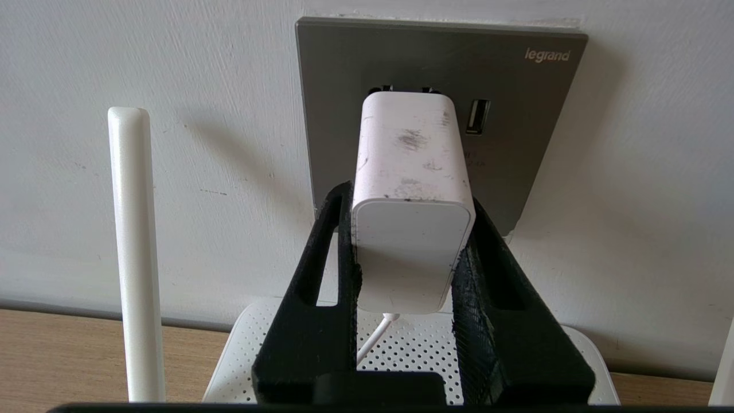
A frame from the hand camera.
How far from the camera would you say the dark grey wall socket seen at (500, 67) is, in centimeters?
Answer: About 12.6 cm from the camera.
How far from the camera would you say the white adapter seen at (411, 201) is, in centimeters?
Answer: About 9.1 cm from the camera.
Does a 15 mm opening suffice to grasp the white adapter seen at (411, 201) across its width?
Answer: no
